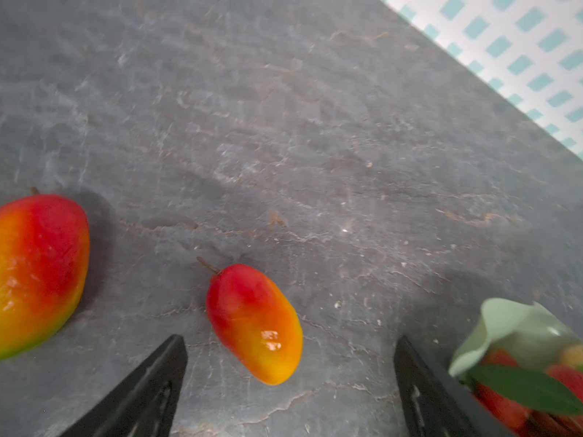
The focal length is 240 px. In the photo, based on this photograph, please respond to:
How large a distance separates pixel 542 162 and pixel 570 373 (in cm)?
44.9

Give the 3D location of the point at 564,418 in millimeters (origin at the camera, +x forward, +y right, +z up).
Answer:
(183, 197, -135)

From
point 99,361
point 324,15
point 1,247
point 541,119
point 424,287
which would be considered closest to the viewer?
point 1,247

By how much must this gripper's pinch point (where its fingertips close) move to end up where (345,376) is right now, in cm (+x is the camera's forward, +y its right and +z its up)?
(11.6, 4.9, -7.7)

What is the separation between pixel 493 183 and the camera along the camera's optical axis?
0.392 meters

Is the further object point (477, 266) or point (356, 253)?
point (477, 266)

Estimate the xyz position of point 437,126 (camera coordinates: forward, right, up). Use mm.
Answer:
(381, 227, 135)

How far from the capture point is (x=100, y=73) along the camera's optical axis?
0.208 meters

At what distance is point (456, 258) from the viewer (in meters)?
0.307

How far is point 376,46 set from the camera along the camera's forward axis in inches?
15.17

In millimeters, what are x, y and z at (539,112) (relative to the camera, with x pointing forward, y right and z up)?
(546, 551, 220)

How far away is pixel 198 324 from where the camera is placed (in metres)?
0.182

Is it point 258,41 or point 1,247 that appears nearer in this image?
point 1,247

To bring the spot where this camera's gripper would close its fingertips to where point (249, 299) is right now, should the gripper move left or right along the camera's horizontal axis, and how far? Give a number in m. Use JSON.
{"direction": "left", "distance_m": 0.024}

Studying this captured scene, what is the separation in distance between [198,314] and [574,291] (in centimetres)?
54.5

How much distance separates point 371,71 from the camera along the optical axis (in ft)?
1.182

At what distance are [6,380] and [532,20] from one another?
773 mm

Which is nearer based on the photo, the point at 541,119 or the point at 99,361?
the point at 99,361

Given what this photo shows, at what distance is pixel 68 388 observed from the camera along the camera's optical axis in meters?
0.146

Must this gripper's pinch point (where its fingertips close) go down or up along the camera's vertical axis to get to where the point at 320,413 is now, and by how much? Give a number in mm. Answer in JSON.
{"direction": "down", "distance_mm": 94}

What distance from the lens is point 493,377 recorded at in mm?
209

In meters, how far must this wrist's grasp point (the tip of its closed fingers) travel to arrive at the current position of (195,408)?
0.118

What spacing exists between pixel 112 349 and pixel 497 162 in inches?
21.97

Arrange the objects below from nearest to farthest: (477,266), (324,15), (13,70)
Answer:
(13,70) → (477,266) → (324,15)

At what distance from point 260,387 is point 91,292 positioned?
13.4 centimetres

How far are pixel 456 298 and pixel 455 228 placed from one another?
8.6 centimetres

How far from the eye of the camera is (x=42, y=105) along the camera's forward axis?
184 millimetres
